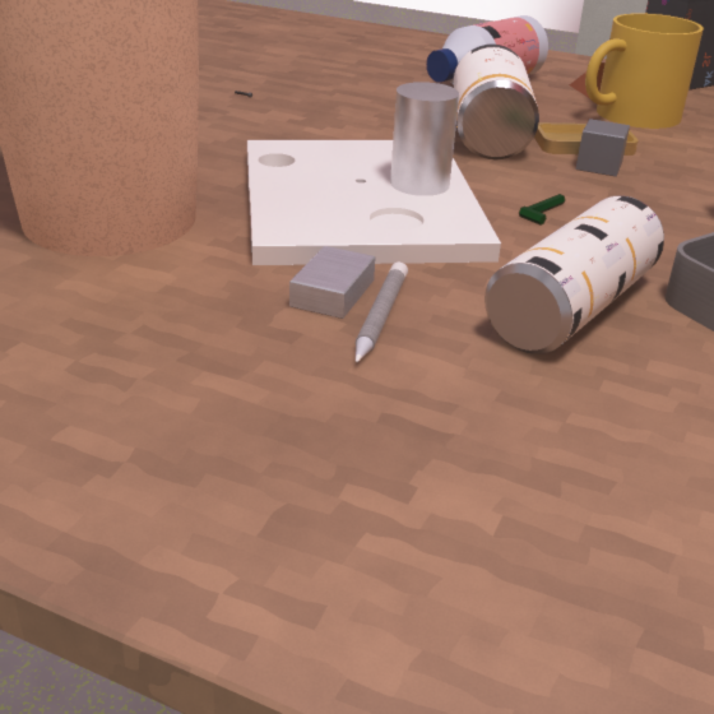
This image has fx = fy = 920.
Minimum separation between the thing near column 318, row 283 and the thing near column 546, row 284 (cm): 8 cm
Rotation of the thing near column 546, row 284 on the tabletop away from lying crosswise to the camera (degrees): 52 deg
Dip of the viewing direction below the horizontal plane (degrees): 33 deg
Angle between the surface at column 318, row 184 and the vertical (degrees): 90 deg
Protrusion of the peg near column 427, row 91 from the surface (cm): 7 cm
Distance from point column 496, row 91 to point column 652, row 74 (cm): 19 cm
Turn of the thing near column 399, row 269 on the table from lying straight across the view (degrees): 76 deg
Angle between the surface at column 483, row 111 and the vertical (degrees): 0 deg
